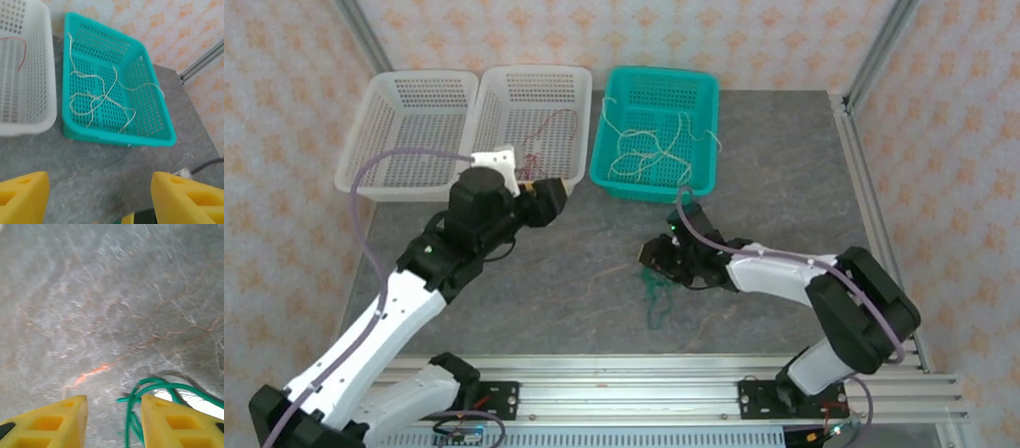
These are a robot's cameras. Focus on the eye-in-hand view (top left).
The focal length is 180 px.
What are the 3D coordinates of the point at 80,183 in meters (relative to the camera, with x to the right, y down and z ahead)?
(-0.062, 0.142, 0.358)

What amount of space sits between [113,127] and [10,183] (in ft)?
1.335

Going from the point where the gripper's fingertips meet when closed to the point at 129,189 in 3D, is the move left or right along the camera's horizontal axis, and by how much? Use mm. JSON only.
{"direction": "right", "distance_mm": 44}

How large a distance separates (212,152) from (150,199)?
0.358m

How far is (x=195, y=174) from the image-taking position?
1.825 feet

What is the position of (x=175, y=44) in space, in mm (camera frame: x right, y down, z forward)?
(243, -259, 722)

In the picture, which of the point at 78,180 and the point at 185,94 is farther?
the point at 185,94

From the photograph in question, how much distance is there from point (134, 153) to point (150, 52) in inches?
16.92

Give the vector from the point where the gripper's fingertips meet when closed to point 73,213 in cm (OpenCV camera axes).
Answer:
(-6.4, 14.6, 22.9)

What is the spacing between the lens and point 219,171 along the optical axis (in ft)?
2.067

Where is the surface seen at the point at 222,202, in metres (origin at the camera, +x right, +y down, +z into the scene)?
(0.038, 0.032, 0.066)

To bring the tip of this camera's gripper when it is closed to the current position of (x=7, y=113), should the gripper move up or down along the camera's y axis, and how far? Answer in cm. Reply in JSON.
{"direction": "up", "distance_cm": 3.2}

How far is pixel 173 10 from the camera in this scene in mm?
590

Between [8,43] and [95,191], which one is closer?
[95,191]

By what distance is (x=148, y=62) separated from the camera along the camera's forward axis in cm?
54.0

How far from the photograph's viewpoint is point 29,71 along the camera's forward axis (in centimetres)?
39.2

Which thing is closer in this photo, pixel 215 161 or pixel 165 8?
pixel 165 8

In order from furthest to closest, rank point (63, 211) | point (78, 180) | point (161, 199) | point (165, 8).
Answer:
1. point (165, 8)
2. point (78, 180)
3. point (63, 211)
4. point (161, 199)

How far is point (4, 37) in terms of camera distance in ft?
1.419

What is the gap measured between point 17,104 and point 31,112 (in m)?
0.056

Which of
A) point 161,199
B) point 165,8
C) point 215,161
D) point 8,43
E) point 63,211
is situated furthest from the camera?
point 215,161

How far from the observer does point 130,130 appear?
0.500m

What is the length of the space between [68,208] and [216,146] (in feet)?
2.228

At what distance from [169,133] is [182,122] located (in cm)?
27.5

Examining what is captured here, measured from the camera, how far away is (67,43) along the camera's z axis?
0.390m

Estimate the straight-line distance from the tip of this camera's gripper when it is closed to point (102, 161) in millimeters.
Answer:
326

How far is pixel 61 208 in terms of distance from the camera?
316mm
